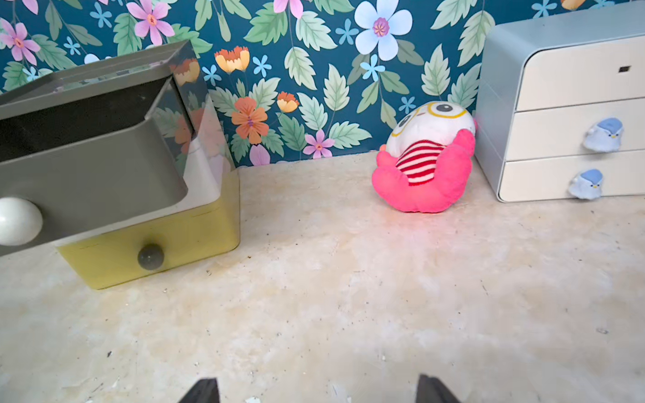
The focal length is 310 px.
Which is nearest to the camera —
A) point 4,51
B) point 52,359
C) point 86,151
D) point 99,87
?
point 86,151

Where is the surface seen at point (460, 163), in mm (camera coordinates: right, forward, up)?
(152, 349, 38)

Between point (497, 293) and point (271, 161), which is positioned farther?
point (271, 161)

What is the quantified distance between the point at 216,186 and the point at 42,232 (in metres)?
0.173

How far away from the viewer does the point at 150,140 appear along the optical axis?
0.203 meters

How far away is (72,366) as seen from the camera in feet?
0.965

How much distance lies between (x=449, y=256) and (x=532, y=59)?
0.194 m

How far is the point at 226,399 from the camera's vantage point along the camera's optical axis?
0.812ft

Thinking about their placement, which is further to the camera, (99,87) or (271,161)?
(271,161)

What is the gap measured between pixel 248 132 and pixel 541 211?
0.478 meters

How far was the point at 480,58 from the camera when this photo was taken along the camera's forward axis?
508 millimetres

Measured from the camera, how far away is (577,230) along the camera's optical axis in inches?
13.44

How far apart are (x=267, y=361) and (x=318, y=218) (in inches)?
7.90

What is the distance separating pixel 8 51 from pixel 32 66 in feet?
0.132

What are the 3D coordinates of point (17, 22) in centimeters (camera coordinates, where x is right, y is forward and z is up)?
(-52.8, 52.1, 28.5)

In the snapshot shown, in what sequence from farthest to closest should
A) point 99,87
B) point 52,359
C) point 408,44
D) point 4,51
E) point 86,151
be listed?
1. point 4,51
2. point 408,44
3. point 52,359
4. point 99,87
5. point 86,151

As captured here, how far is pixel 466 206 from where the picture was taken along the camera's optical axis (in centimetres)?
40.0

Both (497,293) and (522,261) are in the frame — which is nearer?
(497,293)

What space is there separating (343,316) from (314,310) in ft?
0.103

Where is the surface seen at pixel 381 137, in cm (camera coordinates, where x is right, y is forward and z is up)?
(10.9, 58.3, 10.8)

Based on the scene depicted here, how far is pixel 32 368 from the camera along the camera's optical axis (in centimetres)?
29.8

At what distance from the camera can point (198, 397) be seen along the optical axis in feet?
0.252

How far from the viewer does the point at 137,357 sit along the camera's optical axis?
0.955 ft
